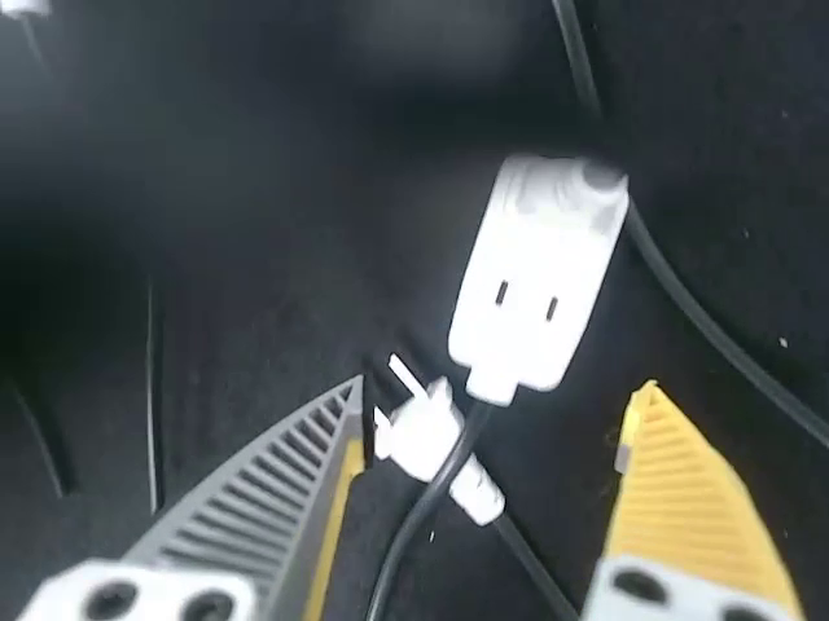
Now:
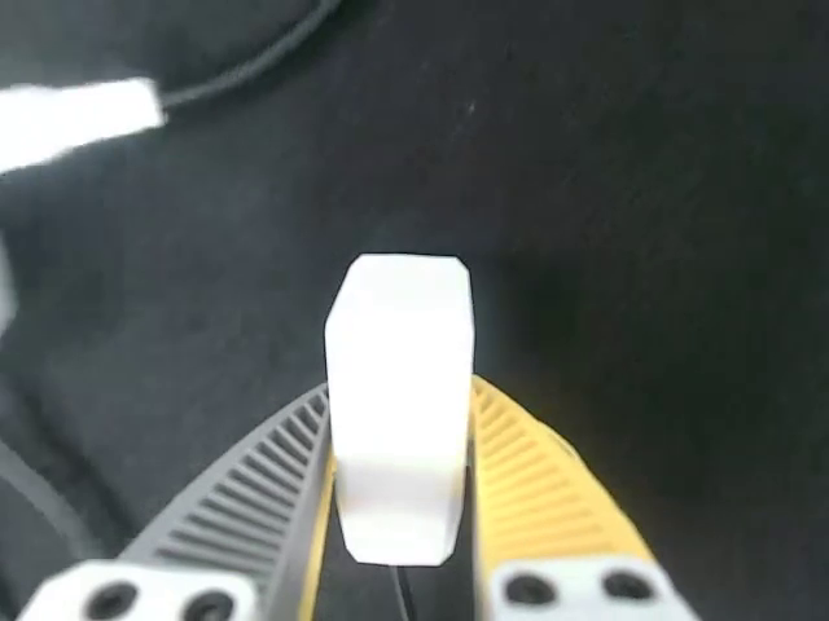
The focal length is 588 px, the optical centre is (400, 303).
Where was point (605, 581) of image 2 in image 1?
on the gripper
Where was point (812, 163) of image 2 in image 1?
out of view
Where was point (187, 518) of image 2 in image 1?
on the gripper
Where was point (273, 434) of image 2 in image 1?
on the gripper
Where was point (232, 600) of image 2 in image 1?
on the gripper
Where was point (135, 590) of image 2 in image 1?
on the gripper
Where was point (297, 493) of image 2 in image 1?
on the gripper
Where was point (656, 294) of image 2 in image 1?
out of view
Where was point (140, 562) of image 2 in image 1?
on the gripper
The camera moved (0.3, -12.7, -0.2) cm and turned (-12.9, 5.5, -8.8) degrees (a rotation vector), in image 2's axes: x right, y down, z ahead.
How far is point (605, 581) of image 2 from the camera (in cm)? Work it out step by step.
In image 1: it moves with the camera, so can't triangulate
Depth ≈ 7.5 cm
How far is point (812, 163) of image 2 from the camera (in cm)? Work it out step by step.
In image 1: out of view, so can't triangulate
Depth ≈ 10.5 cm
